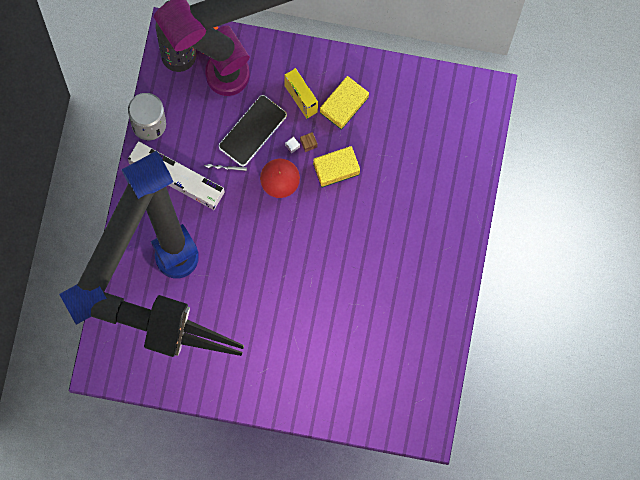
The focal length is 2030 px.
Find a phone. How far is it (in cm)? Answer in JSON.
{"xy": [252, 130], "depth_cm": 431.8}
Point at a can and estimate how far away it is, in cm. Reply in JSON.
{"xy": [147, 116], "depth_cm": 421.6}
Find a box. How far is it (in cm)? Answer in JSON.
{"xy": [301, 93], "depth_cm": 426.3}
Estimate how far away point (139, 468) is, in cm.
500.1
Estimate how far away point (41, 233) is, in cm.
513.5
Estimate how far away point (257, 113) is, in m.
4.327
